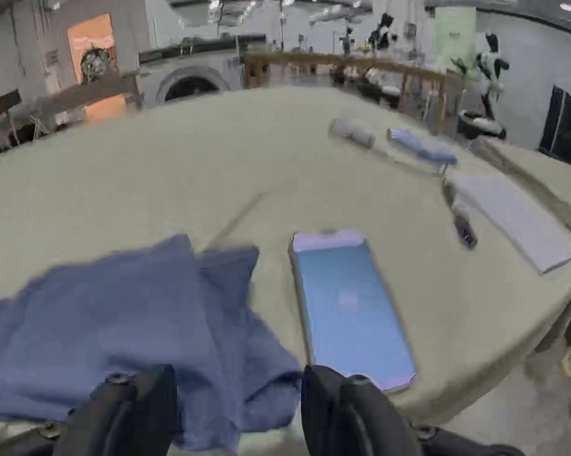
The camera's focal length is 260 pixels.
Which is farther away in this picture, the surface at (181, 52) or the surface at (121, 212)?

surface at (181, 52)

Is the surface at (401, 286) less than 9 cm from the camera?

No.

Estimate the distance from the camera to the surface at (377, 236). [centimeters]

26.8

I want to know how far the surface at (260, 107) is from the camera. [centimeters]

76.5

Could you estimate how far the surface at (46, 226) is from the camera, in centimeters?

28.3

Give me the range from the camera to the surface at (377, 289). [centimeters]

21.1

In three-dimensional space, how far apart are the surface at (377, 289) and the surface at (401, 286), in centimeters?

2.4

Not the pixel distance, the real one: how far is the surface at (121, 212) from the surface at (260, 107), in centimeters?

59.5

